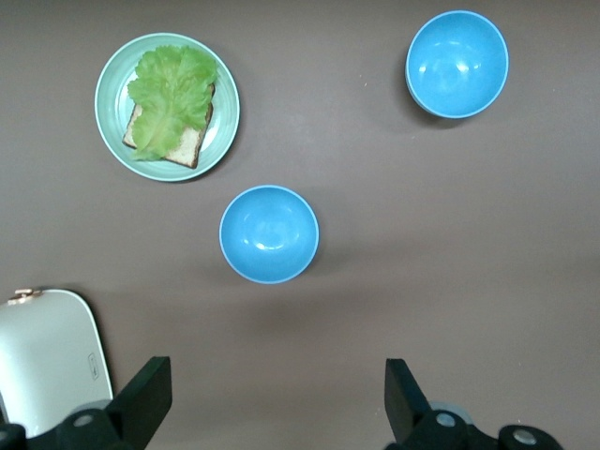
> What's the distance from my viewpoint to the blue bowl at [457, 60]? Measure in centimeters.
51 cm
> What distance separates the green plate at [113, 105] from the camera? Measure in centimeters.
51 cm
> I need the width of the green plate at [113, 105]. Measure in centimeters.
20 cm
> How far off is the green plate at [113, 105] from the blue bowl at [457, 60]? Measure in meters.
0.49 m
